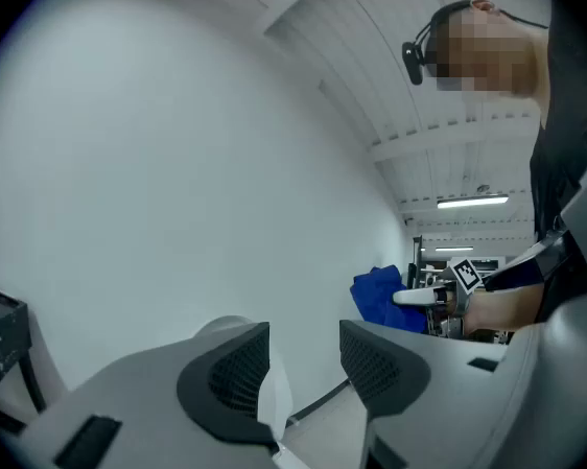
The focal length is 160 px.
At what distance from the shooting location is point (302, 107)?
3.083 feet

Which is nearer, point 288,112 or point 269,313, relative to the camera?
point 269,313

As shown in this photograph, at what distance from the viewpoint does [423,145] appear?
128.9cm

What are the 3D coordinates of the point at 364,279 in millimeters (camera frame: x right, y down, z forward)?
(135, 86, 276)

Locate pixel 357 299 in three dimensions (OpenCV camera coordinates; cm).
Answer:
(12.2, 12.4, 27.1)

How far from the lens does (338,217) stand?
107.7 centimetres

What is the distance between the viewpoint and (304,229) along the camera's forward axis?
0.819 metres

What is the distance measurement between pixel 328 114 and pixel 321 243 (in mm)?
1150

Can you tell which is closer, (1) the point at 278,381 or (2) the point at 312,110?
(1) the point at 278,381

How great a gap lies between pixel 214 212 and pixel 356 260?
1.073m

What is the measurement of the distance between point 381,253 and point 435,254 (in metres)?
3.897

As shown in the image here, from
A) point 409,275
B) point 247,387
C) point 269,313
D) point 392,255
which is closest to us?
point 247,387

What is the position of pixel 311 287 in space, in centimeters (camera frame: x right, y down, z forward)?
(9.6, 28.6, 81.0)

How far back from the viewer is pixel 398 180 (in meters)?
2.173

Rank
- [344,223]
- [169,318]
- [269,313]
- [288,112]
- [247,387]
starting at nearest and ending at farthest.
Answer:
[247,387] < [169,318] < [269,313] < [288,112] < [344,223]

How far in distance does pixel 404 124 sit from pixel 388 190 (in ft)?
3.739

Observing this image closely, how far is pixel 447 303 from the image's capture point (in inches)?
7.37

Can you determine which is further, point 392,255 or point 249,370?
point 392,255

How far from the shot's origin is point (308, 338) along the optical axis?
75.1 centimetres

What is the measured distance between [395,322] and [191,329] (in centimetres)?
54.3

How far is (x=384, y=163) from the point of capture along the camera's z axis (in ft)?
6.370

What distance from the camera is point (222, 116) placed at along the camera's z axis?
1.830 feet

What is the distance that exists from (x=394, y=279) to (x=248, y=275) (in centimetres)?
48.7
